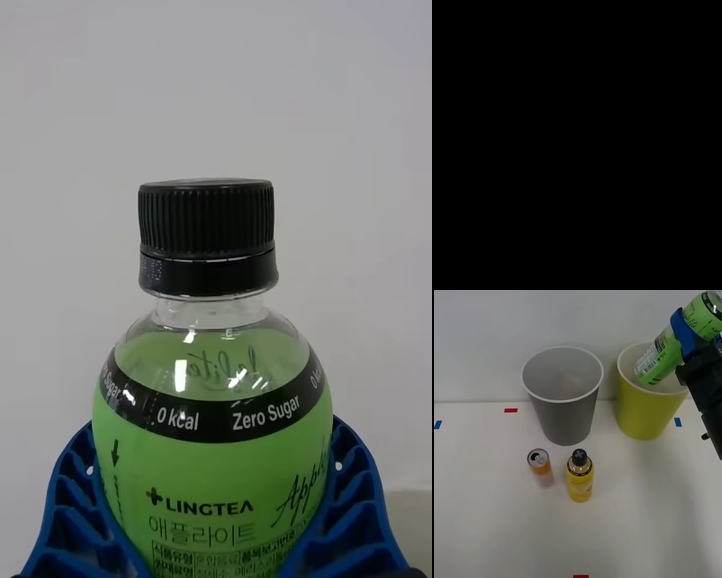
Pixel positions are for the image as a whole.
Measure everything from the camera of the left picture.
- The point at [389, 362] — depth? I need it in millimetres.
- The depth is 296 millimetres.
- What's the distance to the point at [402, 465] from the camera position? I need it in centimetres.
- Roughly 30.2 centimetres.
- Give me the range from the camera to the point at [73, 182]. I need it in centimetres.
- Approximately 33.6 centimetres.
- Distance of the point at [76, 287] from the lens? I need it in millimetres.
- I'd estimate 346 millimetres.
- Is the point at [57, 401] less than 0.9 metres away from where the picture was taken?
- Yes
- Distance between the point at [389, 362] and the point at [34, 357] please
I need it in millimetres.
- The distance is about 336 millimetres.
